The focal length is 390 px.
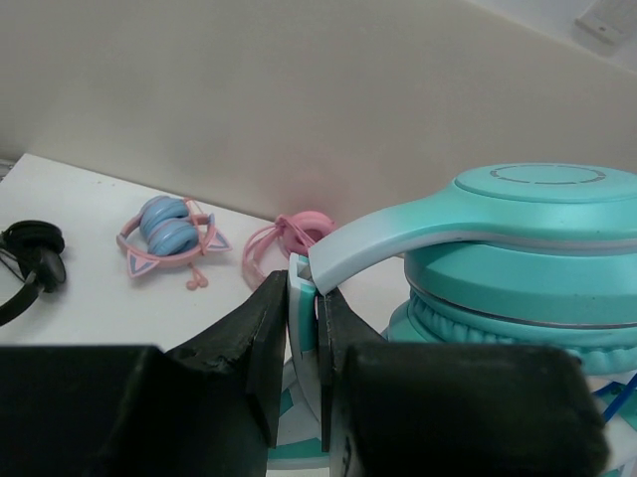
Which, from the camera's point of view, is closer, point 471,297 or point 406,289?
point 471,297

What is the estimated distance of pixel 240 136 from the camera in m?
0.677

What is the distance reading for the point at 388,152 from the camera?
702mm

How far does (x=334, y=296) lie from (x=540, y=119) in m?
0.683

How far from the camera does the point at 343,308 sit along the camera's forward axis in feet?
0.351

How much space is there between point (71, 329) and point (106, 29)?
0.426 metres

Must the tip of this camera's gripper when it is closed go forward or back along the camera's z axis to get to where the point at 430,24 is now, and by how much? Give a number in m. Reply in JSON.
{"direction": "forward", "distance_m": 0.386}

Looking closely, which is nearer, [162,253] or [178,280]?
[162,253]

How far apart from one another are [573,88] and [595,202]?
0.641m

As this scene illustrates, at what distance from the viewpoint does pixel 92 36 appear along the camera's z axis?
21.60 inches

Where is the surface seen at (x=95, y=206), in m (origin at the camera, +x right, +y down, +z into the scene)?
(-0.396, -0.064, 0.688)

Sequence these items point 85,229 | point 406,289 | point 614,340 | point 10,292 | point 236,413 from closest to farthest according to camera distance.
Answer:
point 236,413
point 614,340
point 10,292
point 85,229
point 406,289

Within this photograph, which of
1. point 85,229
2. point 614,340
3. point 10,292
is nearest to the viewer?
point 614,340

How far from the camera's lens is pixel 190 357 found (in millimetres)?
72

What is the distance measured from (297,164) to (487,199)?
627 millimetres

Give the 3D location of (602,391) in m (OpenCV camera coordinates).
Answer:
(0.093, 0.049, 0.127)

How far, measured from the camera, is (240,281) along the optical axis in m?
0.715

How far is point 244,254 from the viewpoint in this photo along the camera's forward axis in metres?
0.715

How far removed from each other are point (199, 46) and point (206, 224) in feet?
0.955

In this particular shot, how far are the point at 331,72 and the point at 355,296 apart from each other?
433 mm

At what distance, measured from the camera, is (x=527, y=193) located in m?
0.112

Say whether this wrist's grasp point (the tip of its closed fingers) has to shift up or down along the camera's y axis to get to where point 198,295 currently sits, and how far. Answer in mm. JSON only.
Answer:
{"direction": "down", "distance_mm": 75}

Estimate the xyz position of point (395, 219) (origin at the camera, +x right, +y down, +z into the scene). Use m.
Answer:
(0.024, -0.007, 0.119)

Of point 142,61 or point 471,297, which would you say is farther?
point 142,61

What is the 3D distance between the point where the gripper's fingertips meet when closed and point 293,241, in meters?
0.613

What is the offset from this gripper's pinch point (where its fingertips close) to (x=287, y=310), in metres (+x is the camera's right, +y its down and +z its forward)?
(-0.004, 0.006, -0.022)

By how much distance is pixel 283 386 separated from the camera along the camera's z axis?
0.131 m
